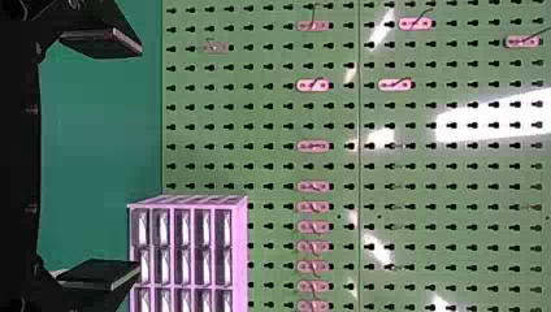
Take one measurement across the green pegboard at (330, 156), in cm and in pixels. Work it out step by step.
Actual span ≈ 92.9 cm
Edges: (164, 156), (543, 156)
Apparent span = 543 − 164 = 379 px
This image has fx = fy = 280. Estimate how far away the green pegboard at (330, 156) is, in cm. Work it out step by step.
Depth = focal length × actual span / apparent span = 280 × 92.9 / 379 = 68.6 cm
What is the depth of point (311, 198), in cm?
69.8
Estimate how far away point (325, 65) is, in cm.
71.7
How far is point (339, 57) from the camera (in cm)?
69.1
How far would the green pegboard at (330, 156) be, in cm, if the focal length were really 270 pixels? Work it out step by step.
Depth = focal length × actual span / apparent span = 270 × 92.9 / 379 = 66.2 cm
